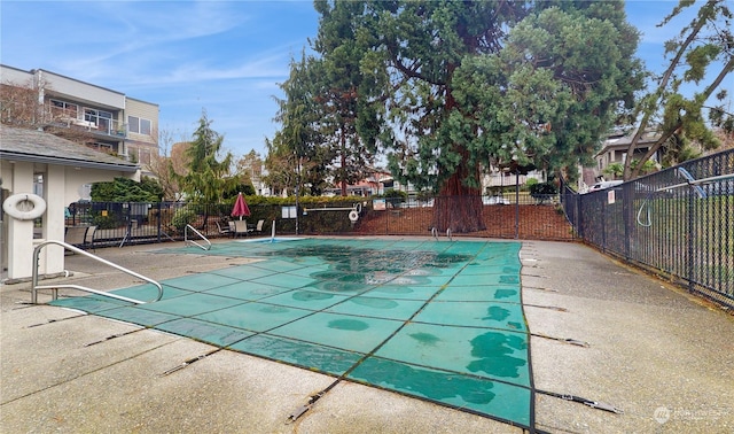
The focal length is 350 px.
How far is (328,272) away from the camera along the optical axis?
6.98 meters

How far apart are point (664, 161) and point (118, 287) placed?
2344 cm

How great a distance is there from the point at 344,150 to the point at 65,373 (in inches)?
834

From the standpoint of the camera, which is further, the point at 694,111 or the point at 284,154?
the point at 284,154

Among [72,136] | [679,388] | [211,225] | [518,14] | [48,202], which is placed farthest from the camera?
[72,136]

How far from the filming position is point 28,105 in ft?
63.1

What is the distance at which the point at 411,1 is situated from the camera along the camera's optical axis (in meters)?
13.3

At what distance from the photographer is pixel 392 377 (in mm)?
2516

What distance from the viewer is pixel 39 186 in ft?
40.5

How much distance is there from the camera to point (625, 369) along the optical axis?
2.56 metres

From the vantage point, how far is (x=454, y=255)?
9094mm

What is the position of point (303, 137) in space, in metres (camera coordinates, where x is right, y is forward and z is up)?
(-4.14, 22.89, 5.19)

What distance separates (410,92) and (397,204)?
16.3 ft

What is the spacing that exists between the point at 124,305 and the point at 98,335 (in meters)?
1.23

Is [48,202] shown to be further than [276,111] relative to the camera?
No

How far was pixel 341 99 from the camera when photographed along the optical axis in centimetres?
1895

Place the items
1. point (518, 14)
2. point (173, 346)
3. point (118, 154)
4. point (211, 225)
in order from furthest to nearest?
point (118, 154), point (211, 225), point (518, 14), point (173, 346)

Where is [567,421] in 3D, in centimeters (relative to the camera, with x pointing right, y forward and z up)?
(110, 193, -112)

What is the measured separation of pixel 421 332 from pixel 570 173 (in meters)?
12.9

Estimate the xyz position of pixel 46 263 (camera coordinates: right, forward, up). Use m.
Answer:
(-5.90, 6.48, -0.86)

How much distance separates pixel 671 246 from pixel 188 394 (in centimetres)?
626

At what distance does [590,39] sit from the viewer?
11109 mm

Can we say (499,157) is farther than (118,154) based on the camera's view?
No
